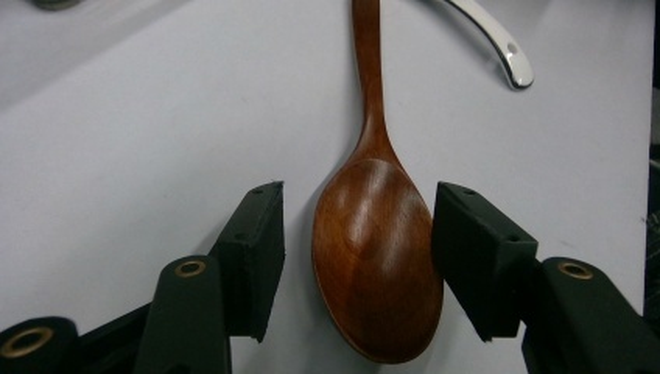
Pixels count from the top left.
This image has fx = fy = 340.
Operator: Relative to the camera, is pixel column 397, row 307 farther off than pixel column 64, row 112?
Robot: No.
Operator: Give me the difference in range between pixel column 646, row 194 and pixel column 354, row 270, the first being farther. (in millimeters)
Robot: Approx. 70 millimeters.
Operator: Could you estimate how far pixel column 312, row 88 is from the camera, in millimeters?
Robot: Approx. 152 millimeters.
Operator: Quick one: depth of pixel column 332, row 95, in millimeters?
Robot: Approx. 152 millimeters.
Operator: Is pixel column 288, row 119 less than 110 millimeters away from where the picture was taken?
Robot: No.
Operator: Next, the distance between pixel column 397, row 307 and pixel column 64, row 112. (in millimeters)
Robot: Approx. 134 millimeters.
